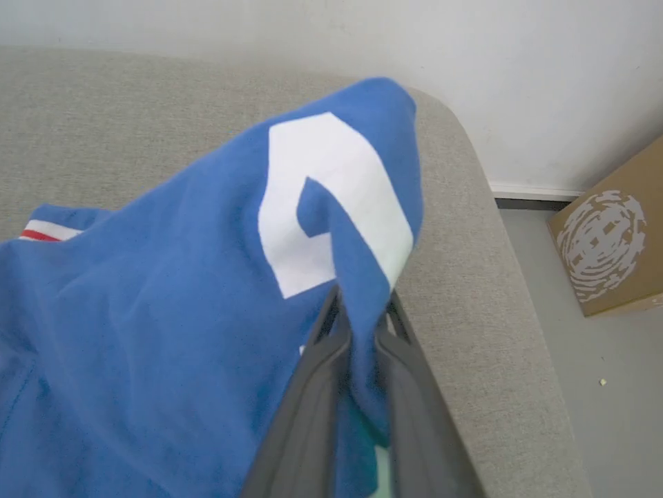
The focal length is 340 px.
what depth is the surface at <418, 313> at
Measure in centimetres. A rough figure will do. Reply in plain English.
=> Relative to the camera, the surface at <418, 313> sits at a depth of 23 centimetres.
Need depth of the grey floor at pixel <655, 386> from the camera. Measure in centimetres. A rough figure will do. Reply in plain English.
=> The grey floor at pixel <655, 386> sits 62 centimetres from the camera.
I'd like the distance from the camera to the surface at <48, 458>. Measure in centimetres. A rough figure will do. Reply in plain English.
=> In camera coordinates, the surface at <48, 458> has a depth of 15 centimetres.
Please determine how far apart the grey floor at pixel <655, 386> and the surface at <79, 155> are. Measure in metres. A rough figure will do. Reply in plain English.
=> The segment joining the grey floor at pixel <655, 386> and the surface at <79, 155> has a length of 0.98 metres.
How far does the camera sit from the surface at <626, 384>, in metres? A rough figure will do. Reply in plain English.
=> Along the camera's viewing axis, the surface at <626, 384> is 0.62 metres out.
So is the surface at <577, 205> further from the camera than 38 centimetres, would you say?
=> yes
